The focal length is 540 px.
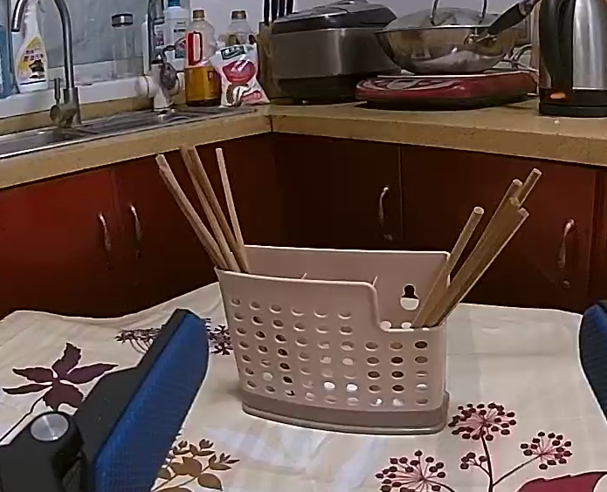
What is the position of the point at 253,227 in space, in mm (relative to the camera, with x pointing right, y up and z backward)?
(-110, 40, -1181)

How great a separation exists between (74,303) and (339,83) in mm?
748

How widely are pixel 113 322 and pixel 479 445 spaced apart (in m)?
0.50

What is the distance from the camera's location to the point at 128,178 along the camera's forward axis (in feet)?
3.16

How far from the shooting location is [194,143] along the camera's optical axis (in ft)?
3.39

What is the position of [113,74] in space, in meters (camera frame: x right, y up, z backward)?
(-0.606, 0.508, -1.540)

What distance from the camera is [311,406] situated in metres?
0.45

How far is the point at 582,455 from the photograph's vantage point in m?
0.36

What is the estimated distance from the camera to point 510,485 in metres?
0.35

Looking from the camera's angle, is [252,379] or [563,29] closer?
[252,379]

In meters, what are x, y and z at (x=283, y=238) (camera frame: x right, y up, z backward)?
(-0.046, 0.017, -1.241)

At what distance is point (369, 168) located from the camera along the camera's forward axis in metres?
0.96

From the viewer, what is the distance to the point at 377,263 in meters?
0.45

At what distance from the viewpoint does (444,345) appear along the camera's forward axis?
0.41m

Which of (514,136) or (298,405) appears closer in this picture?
(298,405)

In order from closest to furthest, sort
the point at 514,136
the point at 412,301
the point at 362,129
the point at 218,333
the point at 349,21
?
the point at 412,301, the point at 218,333, the point at 514,136, the point at 362,129, the point at 349,21

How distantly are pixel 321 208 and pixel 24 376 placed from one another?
2.307ft

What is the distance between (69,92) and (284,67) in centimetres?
56.3

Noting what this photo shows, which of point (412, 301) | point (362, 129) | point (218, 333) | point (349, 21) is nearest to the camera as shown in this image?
point (412, 301)

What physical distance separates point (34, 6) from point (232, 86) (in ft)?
2.11

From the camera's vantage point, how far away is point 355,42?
1.18m

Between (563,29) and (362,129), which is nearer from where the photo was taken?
(563,29)

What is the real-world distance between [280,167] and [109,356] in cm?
68.1
